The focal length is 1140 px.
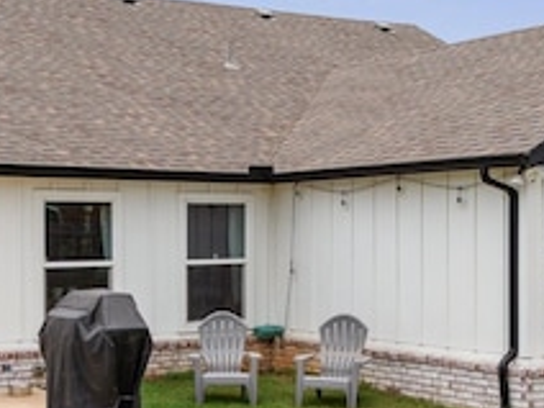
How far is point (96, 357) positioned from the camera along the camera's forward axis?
9.89 m

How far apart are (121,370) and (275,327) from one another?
4.35 meters

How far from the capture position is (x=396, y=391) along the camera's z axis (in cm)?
1234

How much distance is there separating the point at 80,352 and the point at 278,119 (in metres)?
6.33

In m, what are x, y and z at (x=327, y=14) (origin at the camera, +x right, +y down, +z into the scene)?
(0.98, -3.39, 20.71)

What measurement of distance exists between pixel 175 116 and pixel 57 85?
1529 millimetres

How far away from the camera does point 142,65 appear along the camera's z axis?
15984 millimetres

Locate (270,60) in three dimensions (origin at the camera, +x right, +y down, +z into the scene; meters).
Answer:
(-0.02, -2.19, 17.62)

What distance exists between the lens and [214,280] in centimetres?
1400

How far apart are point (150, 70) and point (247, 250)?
324 centimetres

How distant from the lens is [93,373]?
390 inches

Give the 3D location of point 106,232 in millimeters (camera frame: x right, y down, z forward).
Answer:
(-1900, 326, 13083)

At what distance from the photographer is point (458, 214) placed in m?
11.7

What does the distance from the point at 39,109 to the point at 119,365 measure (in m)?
4.70

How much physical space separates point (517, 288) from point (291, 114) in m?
5.64

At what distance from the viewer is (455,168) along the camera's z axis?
11.4 metres

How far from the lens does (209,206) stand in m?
14.0

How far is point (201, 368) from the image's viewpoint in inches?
454
